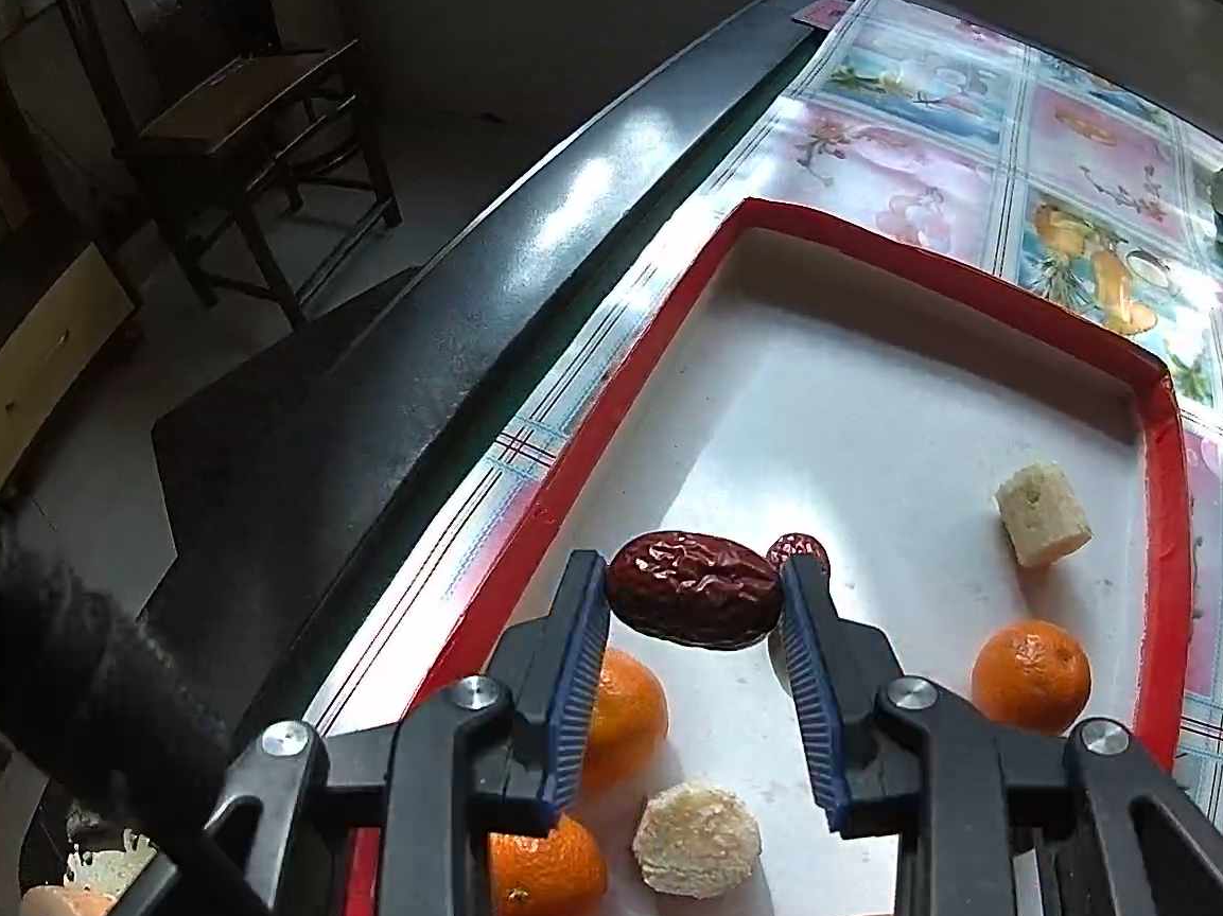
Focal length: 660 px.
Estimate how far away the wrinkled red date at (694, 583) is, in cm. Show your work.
True span ≈ 2.1 cm
Endpoints: (684, 644), (704, 533)
Apparent span = √((704 − 684)² + (644 − 533)²) = 113 px
Depth = focal length × true span / apparent span = 660 × 2.1 / 113 = 12.3 cm
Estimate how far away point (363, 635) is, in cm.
17.6
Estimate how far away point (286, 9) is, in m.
1.165
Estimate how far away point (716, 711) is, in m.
0.170
